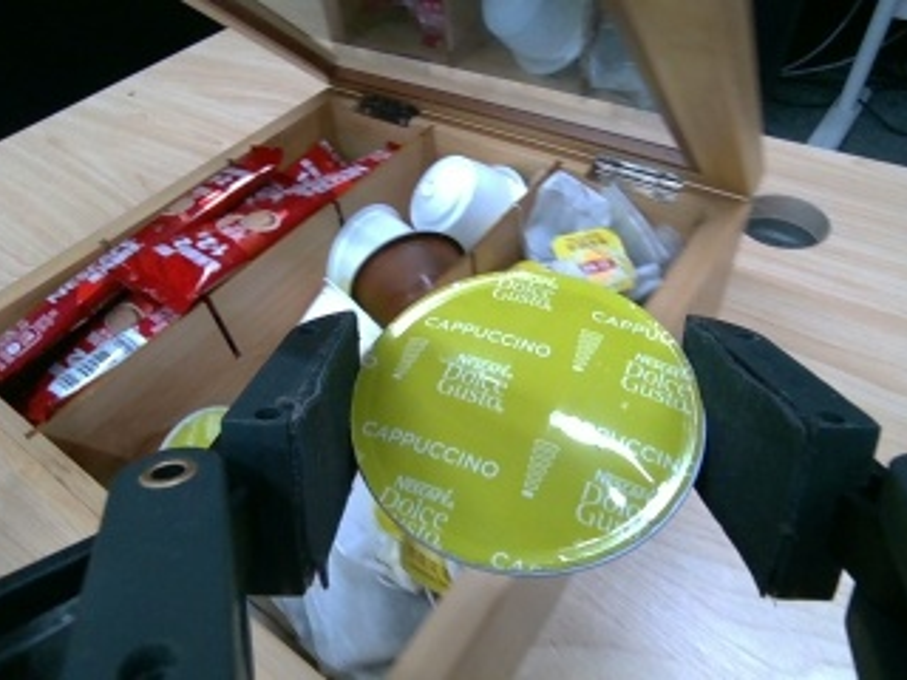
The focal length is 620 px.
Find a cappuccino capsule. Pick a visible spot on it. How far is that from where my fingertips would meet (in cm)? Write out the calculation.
Where the fingertips would meet: pixel (518, 375), depth: about 11.2 cm
Cappuccino capsule: pixel (528, 417), depth: about 8.4 cm
Ahead = object depth - fingertip depth = 8.4 - 11.2 = -2.8 cm
Right of the fingertips: about -0.1 cm
Down from the fingertips: about 0.4 cm
Total distance = sqrt(ahead^2 + right^2 + down^2) = sqrt((-2.8)^2 + (-0.1)^2 + 0.4^2) = 2.8 cm
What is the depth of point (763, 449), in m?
0.077
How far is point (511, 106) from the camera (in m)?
0.267
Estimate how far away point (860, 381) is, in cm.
26.9
